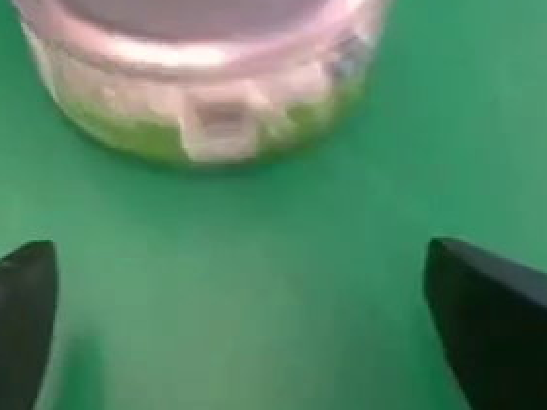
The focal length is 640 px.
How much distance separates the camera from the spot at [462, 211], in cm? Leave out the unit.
14.2
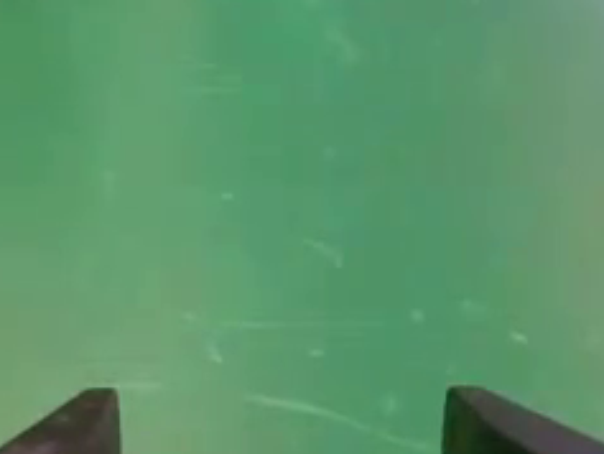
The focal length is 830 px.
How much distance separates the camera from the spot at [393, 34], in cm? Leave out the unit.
26.4
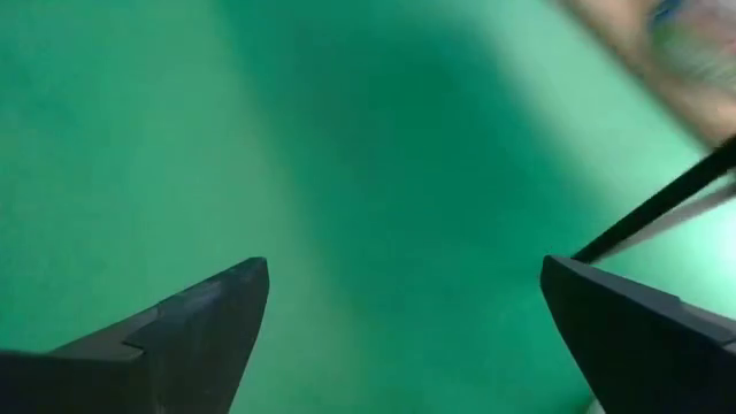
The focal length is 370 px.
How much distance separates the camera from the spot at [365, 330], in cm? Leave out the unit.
25.8
